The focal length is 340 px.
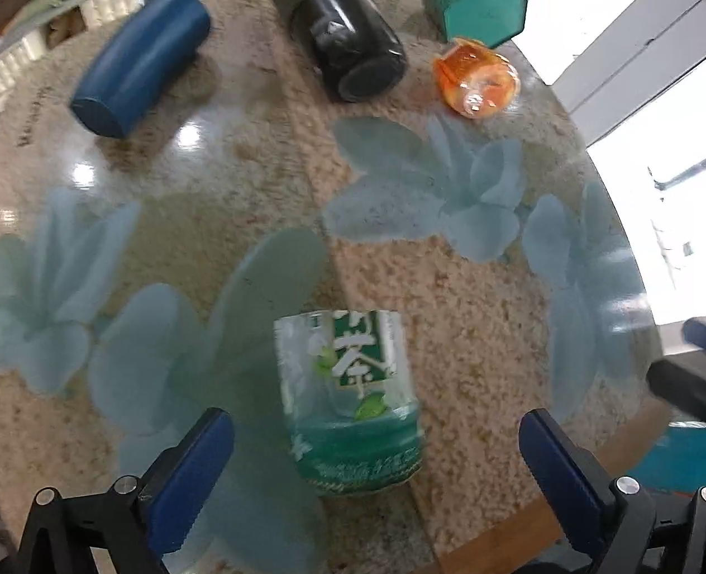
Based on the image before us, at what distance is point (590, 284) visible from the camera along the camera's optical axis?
25.2 cm

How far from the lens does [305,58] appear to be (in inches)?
9.95

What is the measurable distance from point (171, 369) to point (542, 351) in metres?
0.250

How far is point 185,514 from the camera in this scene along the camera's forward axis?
0.069 m

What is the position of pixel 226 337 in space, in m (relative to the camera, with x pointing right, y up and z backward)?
(-0.073, -0.027, -0.185)

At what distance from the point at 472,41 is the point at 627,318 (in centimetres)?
29.6

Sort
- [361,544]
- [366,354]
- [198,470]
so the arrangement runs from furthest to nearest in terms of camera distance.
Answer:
1. [361,544]
2. [366,354]
3. [198,470]

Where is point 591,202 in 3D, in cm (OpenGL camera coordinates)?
(24.0, 9.3, -28.2)

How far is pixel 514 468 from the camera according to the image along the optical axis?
0.196m

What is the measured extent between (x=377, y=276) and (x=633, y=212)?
1989 millimetres

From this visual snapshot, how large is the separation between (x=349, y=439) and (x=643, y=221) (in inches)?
84.38

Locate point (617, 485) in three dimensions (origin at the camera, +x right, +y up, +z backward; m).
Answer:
(0.063, -0.047, -0.054)

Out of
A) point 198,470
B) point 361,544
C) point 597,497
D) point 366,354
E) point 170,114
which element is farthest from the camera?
point 170,114

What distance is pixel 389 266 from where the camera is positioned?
0.216 metres

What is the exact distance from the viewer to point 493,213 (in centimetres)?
24.5

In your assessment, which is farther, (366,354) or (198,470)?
(366,354)

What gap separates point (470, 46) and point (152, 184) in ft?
0.858

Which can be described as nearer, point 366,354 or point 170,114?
point 366,354

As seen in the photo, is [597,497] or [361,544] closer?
[597,497]

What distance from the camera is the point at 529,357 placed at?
0.220 meters

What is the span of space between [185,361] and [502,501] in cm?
22.7

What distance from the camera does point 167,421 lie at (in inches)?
6.51

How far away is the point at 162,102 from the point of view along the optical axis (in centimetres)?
21.6
